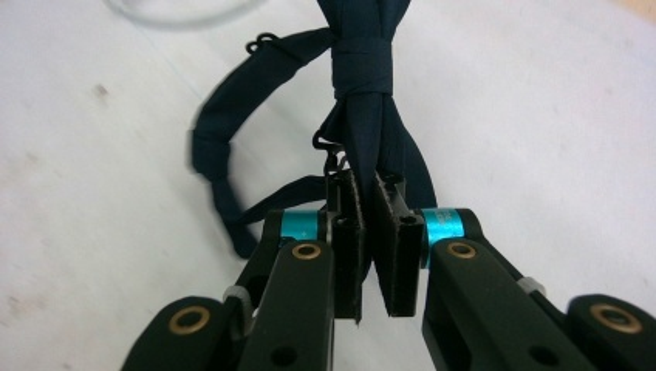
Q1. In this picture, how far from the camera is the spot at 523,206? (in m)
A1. 0.150 m

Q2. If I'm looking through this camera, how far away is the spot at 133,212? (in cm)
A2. 16.3 cm

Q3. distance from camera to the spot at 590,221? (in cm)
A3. 14.6 cm

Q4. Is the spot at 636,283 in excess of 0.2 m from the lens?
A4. no

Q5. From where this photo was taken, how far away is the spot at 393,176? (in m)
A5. 0.094 m

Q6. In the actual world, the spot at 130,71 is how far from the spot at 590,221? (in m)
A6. 0.249 m

